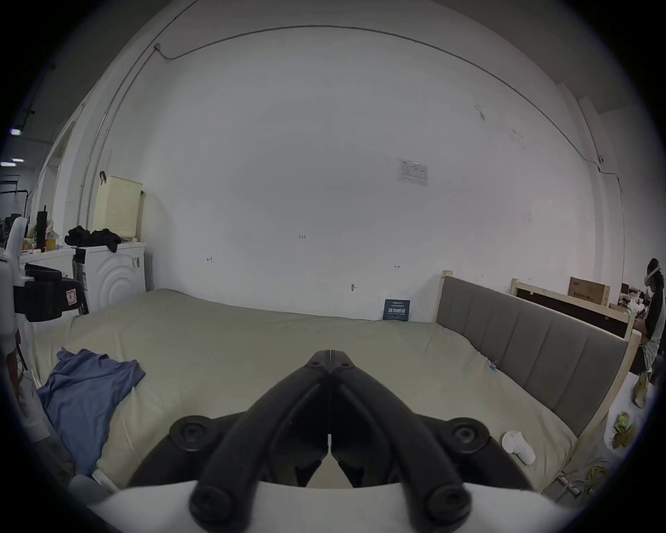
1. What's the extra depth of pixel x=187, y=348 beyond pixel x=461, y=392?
Something like 11.1cm.
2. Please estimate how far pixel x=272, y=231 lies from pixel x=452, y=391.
approx 120.0cm
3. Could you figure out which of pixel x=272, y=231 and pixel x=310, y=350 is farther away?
The more distant is pixel x=272, y=231.
